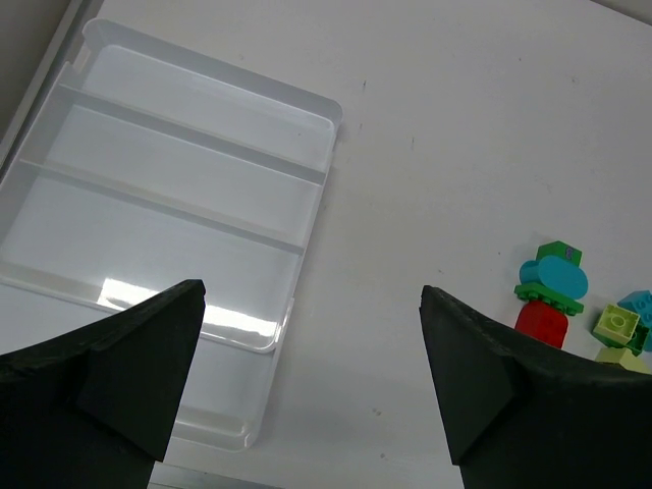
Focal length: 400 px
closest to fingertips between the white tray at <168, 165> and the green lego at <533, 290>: the white tray
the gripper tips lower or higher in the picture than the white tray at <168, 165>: lower
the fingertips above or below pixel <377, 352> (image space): above
